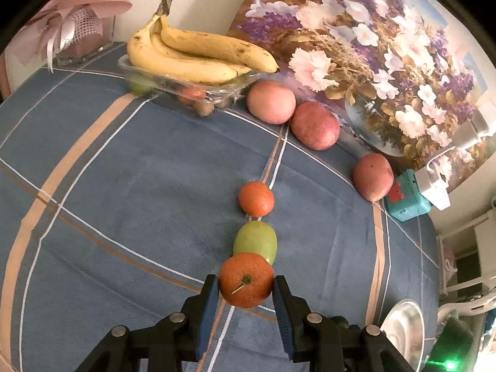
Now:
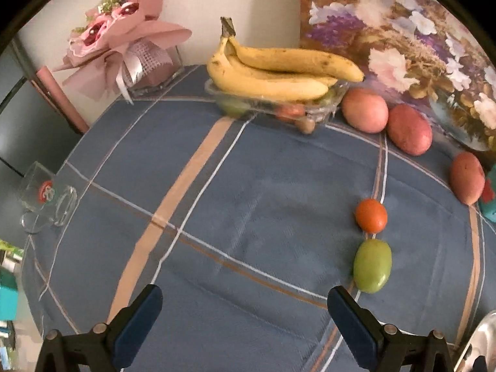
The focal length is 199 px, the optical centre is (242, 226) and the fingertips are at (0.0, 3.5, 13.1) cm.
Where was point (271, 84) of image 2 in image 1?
[181, 63]
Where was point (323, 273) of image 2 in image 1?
[200, 256]
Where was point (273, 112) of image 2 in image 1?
[175, 92]
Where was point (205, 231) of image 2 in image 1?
[83, 208]
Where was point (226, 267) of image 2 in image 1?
[101, 246]
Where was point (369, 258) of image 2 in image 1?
[249, 240]
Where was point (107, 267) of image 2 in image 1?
out of view
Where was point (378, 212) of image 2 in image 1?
[263, 195]
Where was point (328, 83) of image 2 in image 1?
[239, 71]
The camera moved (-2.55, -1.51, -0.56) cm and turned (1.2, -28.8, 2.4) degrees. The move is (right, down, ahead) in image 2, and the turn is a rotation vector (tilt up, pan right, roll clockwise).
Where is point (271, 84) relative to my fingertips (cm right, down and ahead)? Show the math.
In image 1: (181, 63)
Lens distortion: too large to triangulate
Depth by eye ≈ 19.9 cm
Right of the camera ≈ 3.6 cm
Down from the camera ≈ -17.7 cm
Offset = (right, down, depth) − fingertips = (3.6, -17.7, 19.9) − (0.0, 3.5, 13.1) = (3.6, -21.2, 6.8) cm
Would closing now pinch that exact spot? no
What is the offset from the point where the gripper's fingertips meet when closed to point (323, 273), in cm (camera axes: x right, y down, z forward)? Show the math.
In image 1: (200, 256)
Lens distortion: too large to triangulate
Depth by eye ≈ 18.0 cm
Right of the camera ≈ 7.9 cm
Down from the camera ≈ 4.6 cm
Offset = (right, down, depth) − fingertips = (7.9, 4.6, 18.0) − (0.0, 3.5, 13.1) = (7.9, 1.1, 4.9) cm
Would closing now pinch that exact spot? no
